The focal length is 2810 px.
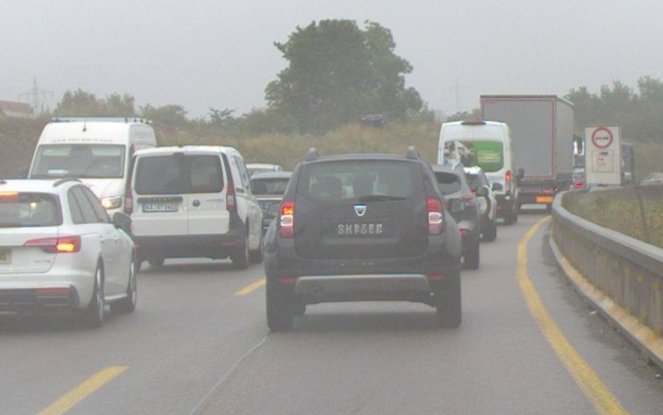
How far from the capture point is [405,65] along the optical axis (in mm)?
31041

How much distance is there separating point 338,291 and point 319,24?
237 centimetres

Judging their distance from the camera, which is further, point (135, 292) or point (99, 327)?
point (135, 292)

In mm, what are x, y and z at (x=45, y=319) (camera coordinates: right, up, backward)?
(-2558, -992, -25198)

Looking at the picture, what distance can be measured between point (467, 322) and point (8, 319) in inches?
162

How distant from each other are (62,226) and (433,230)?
3.32m

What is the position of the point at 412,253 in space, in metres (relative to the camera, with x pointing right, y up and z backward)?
(0.72, -0.41, -24.99)

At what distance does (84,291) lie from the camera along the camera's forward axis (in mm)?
25304

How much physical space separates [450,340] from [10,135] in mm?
4342

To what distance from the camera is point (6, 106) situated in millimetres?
25248

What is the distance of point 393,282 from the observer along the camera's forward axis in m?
25.0

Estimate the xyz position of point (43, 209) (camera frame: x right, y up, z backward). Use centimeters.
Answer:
(-259, -1, -2535)

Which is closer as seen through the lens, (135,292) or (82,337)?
(82,337)

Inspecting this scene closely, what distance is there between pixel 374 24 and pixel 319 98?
82cm

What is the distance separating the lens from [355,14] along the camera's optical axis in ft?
81.9

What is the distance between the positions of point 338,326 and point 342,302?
241 mm

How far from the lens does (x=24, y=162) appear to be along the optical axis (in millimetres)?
25259

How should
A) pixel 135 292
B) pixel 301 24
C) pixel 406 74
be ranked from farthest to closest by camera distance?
1. pixel 406 74
2. pixel 135 292
3. pixel 301 24

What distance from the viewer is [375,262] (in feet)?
81.9

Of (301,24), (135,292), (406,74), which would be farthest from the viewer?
(406,74)

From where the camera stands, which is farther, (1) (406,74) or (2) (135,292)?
(1) (406,74)

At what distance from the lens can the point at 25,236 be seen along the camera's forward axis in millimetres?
25234

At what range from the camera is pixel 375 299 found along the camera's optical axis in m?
25.8
